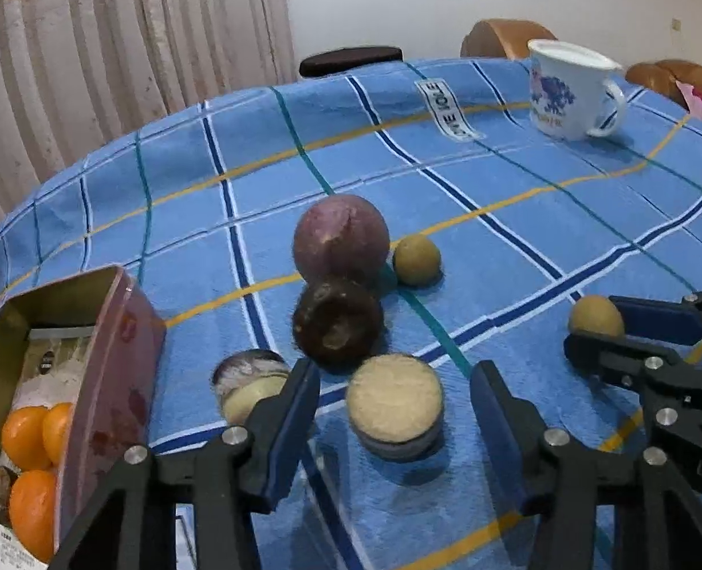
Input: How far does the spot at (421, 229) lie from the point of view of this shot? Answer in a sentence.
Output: From where the picture was taken, the spot at (421, 229) is about 21.3 cm away.
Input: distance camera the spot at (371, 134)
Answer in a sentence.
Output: The spot at (371, 134) is at a depth of 31.6 cm.
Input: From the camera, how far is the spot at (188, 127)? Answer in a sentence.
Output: Relative to the camera, the spot at (188, 127) sits at a depth of 29.8 cm.
